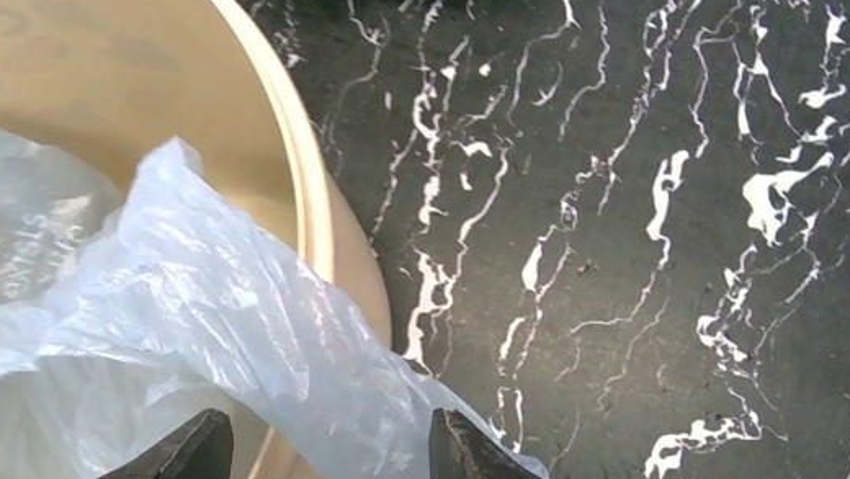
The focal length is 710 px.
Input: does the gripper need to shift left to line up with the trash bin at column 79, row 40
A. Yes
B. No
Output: A. Yes
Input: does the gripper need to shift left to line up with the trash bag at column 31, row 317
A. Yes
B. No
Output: A. Yes
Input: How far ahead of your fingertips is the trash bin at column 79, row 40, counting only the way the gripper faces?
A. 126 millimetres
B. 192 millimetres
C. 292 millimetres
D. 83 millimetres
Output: B. 192 millimetres
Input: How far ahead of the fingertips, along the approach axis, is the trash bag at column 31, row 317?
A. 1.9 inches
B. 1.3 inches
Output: B. 1.3 inches
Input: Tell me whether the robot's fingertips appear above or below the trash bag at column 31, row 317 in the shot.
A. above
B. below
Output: B. below
